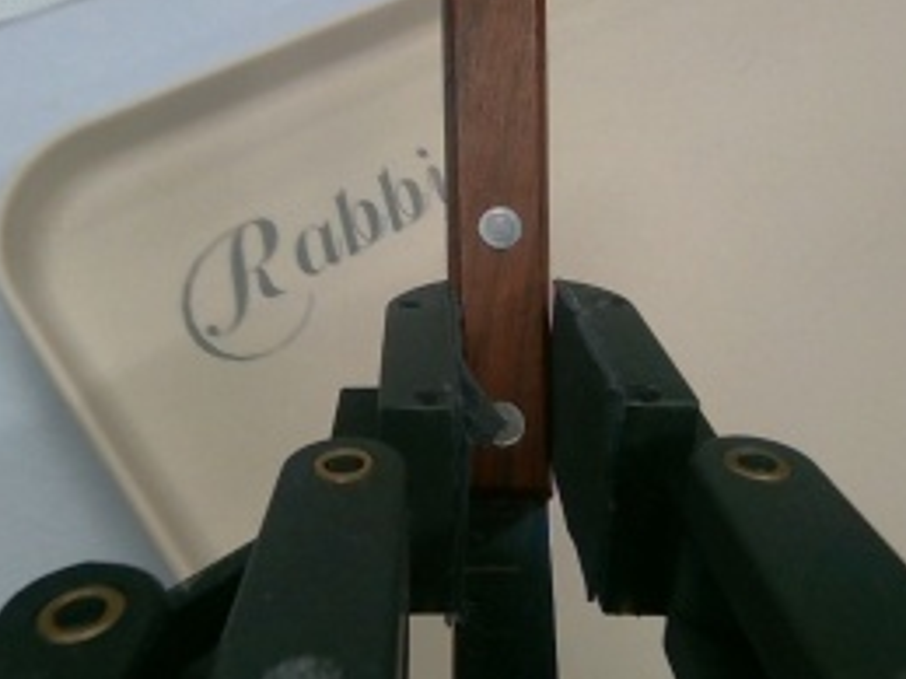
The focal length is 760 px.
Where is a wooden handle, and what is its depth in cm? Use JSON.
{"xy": [505, 365], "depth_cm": 9.8}
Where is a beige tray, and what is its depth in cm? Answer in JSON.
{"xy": [855, 89], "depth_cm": 24.8}
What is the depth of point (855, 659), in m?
0.051
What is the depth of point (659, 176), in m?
0.217
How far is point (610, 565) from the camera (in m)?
0.080
